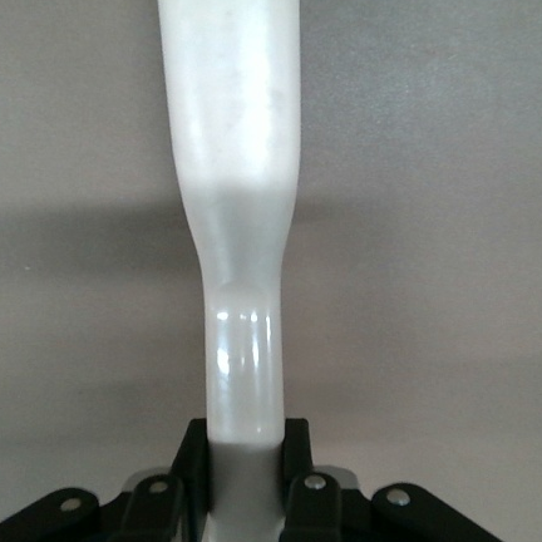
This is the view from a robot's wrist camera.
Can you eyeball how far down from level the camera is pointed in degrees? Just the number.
76
